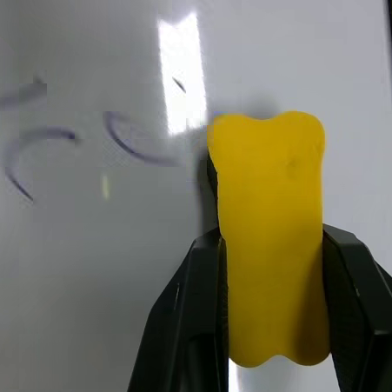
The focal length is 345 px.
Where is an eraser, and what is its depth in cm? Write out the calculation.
Pixel: (268, 235)
Opposite edges: (265, 119), (273, 356)
Apparent size = √((273 − 265)² + (356 − 119)²) = 237 px
Physical size ≈ 6.1 cm
Depth = focal length × physical size / apparent size = 345 × 6.1 / 237 = 8.9 cm
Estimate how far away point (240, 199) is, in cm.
8.9
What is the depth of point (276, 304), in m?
0.086
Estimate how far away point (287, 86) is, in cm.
11.9
